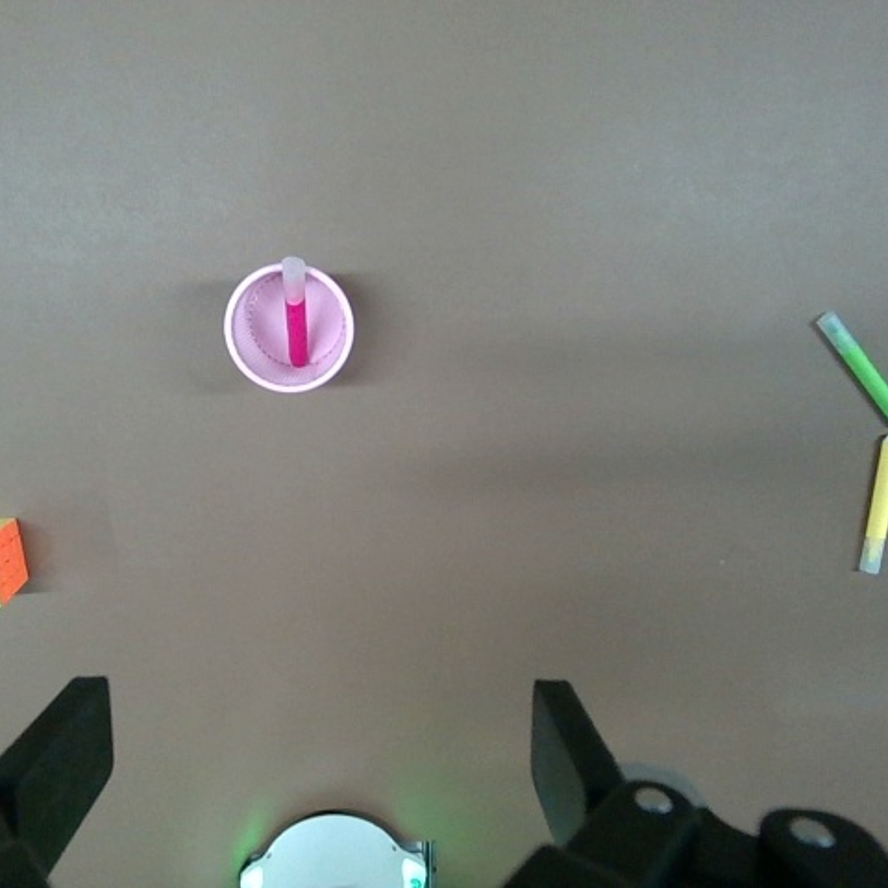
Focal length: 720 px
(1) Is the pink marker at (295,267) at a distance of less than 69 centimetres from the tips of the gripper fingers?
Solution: Yes.
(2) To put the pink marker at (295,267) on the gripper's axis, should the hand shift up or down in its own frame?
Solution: Up.
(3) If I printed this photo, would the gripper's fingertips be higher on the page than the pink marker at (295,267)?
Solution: No.
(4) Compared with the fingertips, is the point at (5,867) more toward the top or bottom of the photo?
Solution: Bottom.
